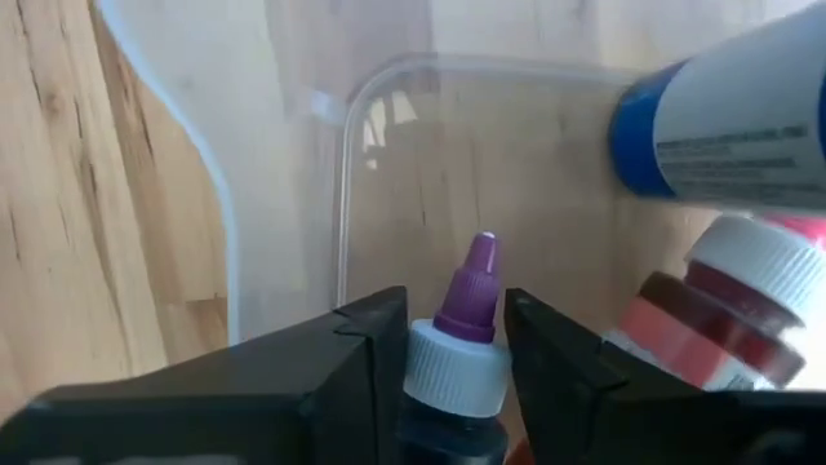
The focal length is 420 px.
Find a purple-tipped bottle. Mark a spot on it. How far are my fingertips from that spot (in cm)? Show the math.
Where the fingertips would meet: at (462, 304), depth ≈ 10.9 cm
Purple-tipped bottle: at (452, 432), depth ≈ 8.9 cm
Forward = object depth − fingertip depth = 8.9 − 10.9 = -2.0 cm
Right of the fingertips ≈ -0.4 cm
Down from the fingertips ≈ 2.4 cm
Distance = √(forward² + right² + down²) = √((-2.0)² + (-0.4)² + 2.4²) = 3.1 cm
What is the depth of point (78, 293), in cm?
11.8
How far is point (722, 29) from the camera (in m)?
0.109
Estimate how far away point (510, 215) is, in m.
0.116
